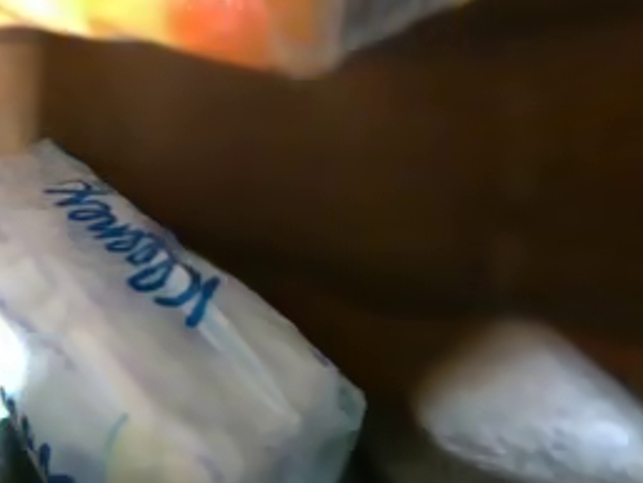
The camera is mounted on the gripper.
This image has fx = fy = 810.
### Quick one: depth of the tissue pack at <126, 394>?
74 millimetres.

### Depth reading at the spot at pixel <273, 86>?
83 millimetres.

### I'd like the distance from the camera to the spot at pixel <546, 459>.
86 millimetres.

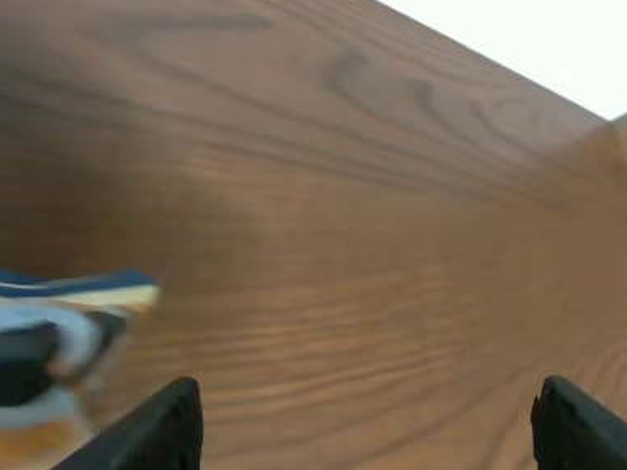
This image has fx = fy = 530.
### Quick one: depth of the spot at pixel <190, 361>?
212 millimetres.

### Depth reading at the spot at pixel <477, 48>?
496 millimetres.

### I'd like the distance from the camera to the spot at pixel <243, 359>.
227 millimetres.

